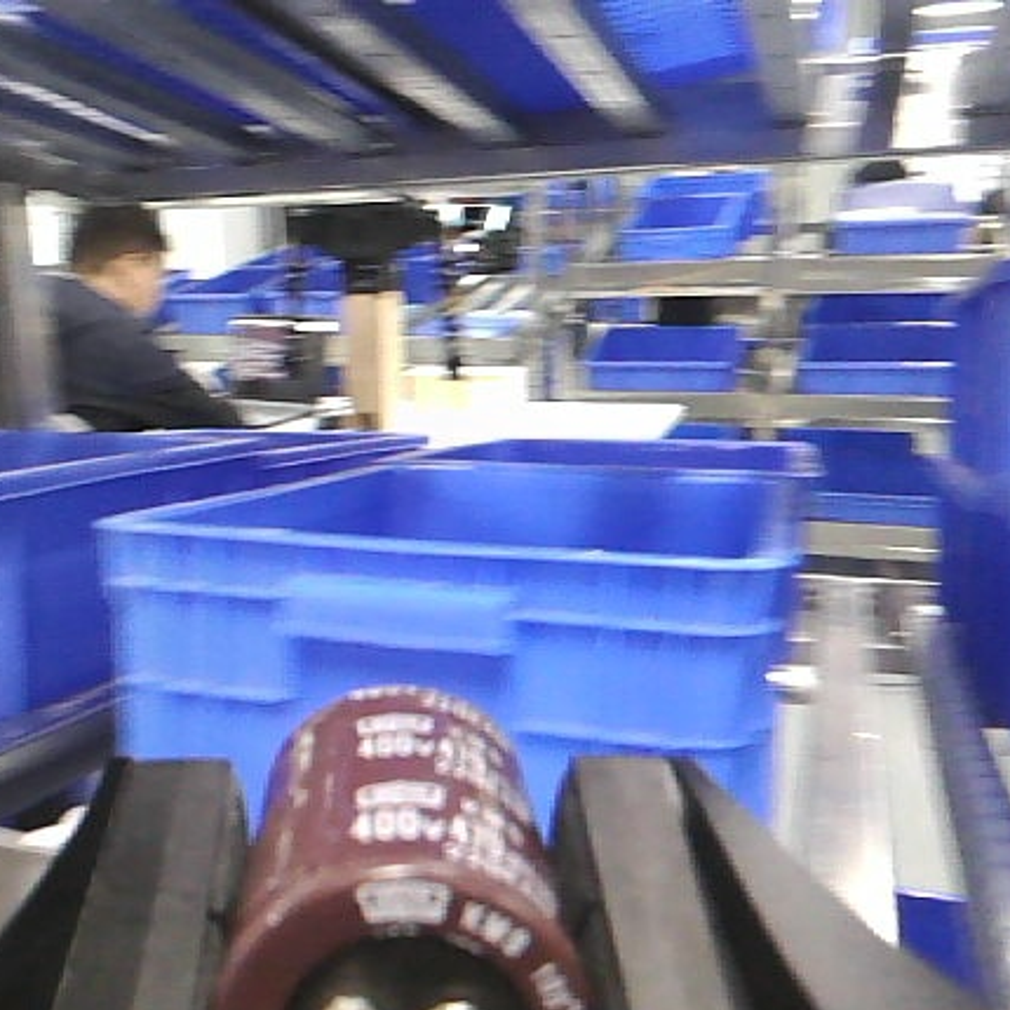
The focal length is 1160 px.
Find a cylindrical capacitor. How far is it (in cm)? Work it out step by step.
Pixel: (405, 975)
Endpoints: (240, 906), (555, 906)
Apparent span = 555 − 240 = 315 px
Actual span ≈ 2.7 cm
Depth = focal length × actual span ÷ apparent span = 1160 × 2.7 ÷ 315 = 9.9 cm
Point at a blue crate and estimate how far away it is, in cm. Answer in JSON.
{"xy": [602, 604], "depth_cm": 45.3}
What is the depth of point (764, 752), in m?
0.473
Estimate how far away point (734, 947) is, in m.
0.094
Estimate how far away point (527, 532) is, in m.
0.869
